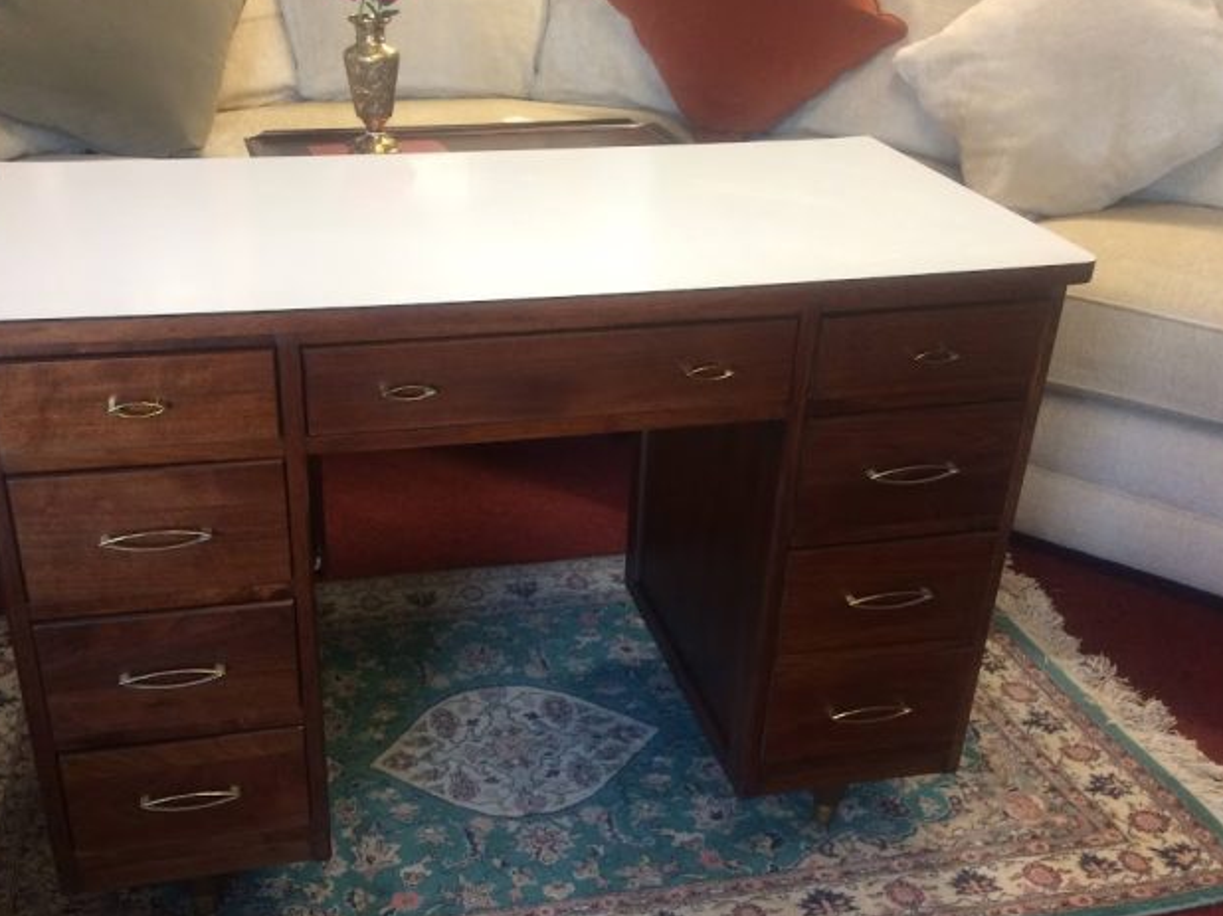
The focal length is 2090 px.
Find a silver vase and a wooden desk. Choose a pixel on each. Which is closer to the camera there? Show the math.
Silver vase: pixel (373, 84), depth ≈ 307.9 cm
Wooden desk: pixel (489, 329), depth ≈ 220.9 cm
Depths: 220.9 < 307.9
Closer to the camera: wooden desk
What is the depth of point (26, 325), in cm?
209.9
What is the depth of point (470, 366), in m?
2.228
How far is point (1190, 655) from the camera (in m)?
2.998
